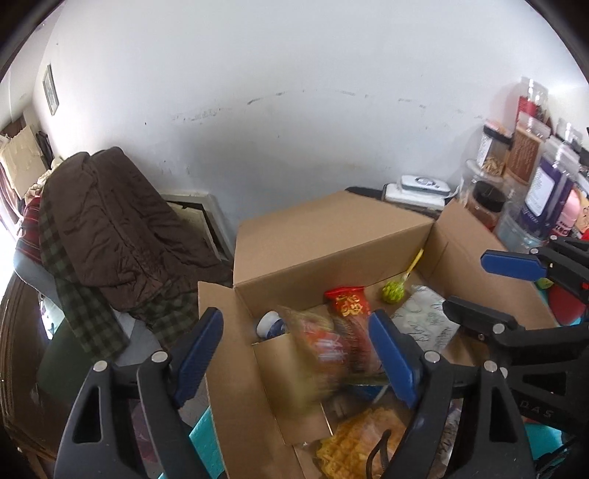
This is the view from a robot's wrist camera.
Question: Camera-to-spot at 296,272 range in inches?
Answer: 8.2

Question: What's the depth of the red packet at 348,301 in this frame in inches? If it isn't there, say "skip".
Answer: 9.2

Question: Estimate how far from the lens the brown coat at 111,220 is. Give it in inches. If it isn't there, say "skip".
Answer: 16.9

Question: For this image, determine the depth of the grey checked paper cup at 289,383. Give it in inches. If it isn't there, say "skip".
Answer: skip

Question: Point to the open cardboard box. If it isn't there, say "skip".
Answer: 331,235

